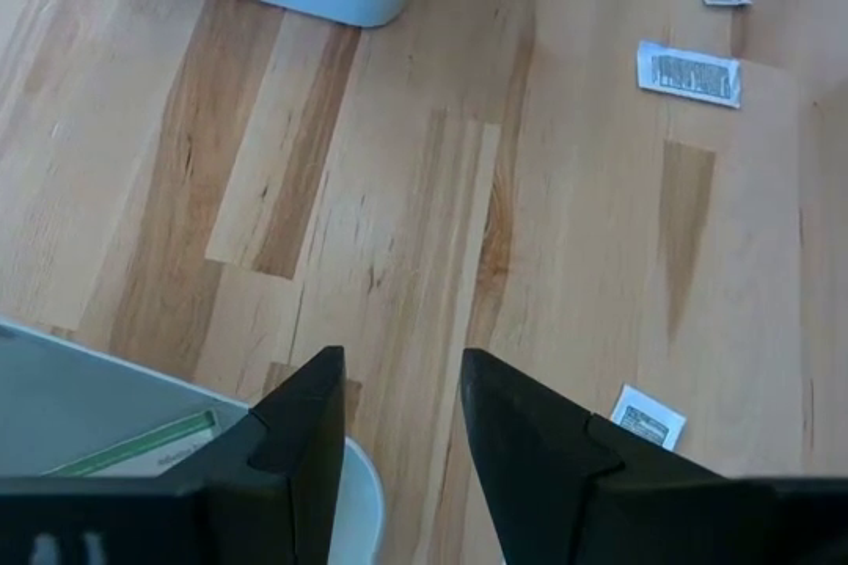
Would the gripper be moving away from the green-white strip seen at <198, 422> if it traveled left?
No.
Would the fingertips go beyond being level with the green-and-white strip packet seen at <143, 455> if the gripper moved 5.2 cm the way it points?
No.
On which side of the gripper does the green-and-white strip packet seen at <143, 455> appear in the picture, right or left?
left
